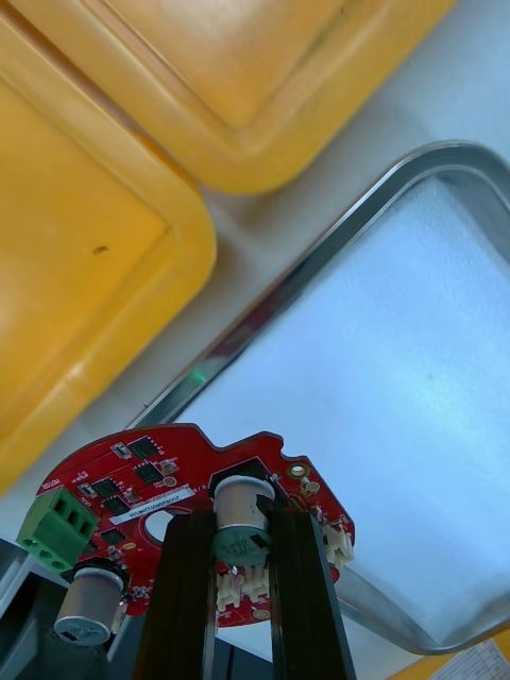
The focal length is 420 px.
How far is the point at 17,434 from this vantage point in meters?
0.18

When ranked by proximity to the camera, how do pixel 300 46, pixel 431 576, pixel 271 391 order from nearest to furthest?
1. pixel 300 46
2. pixel 271 391
3. pixel 431 576

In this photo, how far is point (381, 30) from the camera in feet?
0.41

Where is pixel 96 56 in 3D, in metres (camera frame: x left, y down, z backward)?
(0.046, -0.084, -0.126)

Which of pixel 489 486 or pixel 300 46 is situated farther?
pixel 489 486

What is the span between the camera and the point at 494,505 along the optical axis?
1.006 feet

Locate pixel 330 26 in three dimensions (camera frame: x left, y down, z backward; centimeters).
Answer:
(-3.7, -13.1, -17.8)

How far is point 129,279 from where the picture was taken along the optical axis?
0.22 metres

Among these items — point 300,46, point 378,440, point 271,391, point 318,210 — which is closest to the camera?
point 300,46

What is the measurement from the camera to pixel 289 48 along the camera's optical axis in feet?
0.60

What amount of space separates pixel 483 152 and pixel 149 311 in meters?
0.15

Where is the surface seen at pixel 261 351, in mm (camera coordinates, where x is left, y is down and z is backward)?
(-10, 12, -244)

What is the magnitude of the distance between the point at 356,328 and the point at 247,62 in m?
0.15

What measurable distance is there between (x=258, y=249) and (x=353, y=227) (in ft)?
0.17

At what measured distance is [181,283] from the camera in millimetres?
157

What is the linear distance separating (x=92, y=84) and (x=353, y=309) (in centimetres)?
16.5

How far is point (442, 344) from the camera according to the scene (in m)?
0.25

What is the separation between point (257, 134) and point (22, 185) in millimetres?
128

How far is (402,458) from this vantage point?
0.28 metres

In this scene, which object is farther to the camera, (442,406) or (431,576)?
(431,576)

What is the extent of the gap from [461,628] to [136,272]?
385mm

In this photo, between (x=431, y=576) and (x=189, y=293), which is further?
(x=431, y=576)

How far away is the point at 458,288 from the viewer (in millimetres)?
232
